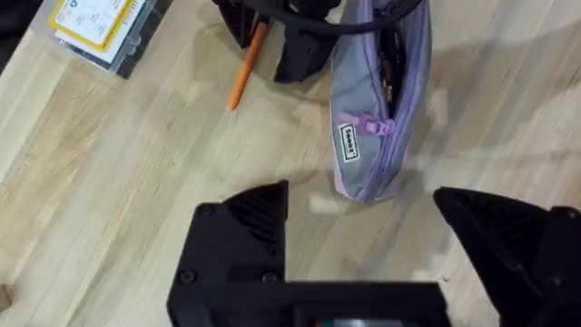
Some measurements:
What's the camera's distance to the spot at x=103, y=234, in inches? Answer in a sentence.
Seen from the camera, the spot at x=103, y=234 lies at a depth of 16.3 in.
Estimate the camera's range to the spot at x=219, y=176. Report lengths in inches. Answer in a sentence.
The spot at x=219, y=176 sits 15.8 in from the camera.
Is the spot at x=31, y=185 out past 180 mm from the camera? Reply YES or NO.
YES
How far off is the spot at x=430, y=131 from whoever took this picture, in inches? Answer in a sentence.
The distance between the lens and the spot at x=430, y=131 is 14.9 in.
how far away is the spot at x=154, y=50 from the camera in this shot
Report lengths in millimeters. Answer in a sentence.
Measured from the camera, the spot at x=154, y=50 is 433 mm away.
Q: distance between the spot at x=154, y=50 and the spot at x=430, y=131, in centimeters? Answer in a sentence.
Taking depth into account, the spot at x=154, y=50 and the spot at x=430, y=131 are 36.0 cm apart.
